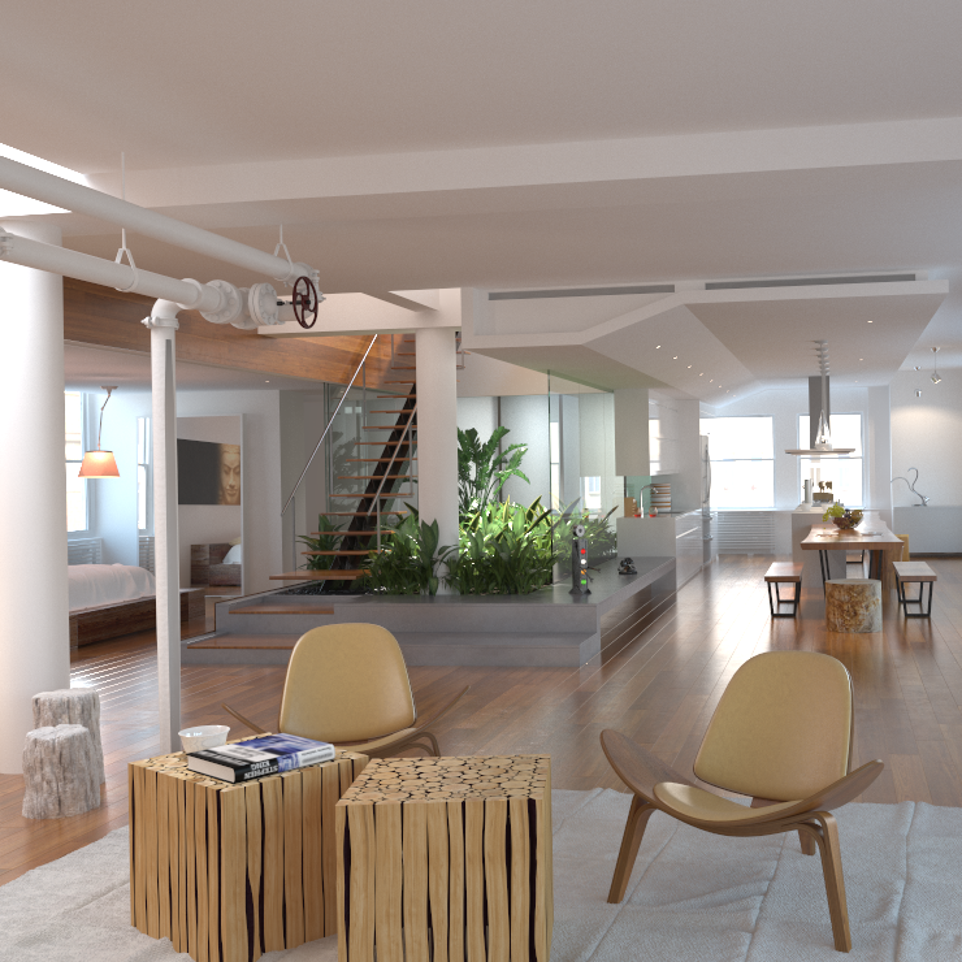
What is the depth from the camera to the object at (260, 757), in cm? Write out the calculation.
Edge pixels: (198, 771), (327, 742)
Physical size across the line of sight ~ 40.1 cm
Size in the image = sqrt((327 - 198)**2 + (771 - 742)**2) = 132 px
Focal length ~ 1150 px
Depth = focal length * physical size / size in the image = 1150 * 40.1 / 132 = 349.4 cm
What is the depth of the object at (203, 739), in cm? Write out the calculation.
Edge pixels: (180, 741), (229, 729)
Physical size across the line of sight ~ 15.8 cm
Size in the image = sqrt((229 - 180)**2 + (741 - 729)**2) = 50 px
Depth = focal length * physical size / size in the image = 1150 * 15.8 / 50 = 363.4 cm
